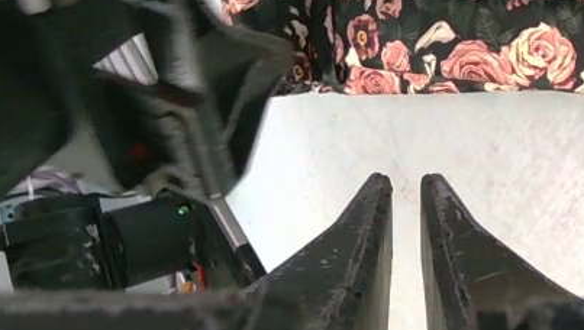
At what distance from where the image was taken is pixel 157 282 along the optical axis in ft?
1.751

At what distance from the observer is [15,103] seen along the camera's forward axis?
201 mm

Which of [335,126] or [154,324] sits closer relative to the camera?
[154,324]

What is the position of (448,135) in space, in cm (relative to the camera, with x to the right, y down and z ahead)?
(7.1, -1.3, 27.7)

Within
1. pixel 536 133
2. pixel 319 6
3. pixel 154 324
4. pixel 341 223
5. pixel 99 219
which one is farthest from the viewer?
pixel 99 219

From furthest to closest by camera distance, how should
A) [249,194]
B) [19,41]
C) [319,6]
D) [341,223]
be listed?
[249,194] → [319,6] → [19,41] → [341,223]

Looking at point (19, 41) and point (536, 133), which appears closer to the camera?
point (19, 41)

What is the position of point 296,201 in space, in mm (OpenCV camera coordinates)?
(4, 23, 406)

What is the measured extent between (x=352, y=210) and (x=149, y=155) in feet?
0.455

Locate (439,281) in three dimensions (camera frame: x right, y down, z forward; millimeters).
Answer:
(21, 16, 87)

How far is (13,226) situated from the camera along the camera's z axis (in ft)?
1.466

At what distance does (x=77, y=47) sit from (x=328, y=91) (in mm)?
172

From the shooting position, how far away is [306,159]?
385 mm

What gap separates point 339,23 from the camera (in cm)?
30.9

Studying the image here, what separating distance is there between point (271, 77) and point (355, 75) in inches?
2.37

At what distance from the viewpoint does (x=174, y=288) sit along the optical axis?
21.54 inches

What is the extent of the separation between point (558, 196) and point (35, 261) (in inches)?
13.71

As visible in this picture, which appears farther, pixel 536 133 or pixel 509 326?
pixel 536 133

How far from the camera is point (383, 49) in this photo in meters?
0.285

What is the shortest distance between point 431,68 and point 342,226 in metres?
0.170

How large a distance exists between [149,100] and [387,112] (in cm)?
13.3

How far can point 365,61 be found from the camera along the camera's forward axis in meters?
0.298

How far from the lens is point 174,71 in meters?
0.209
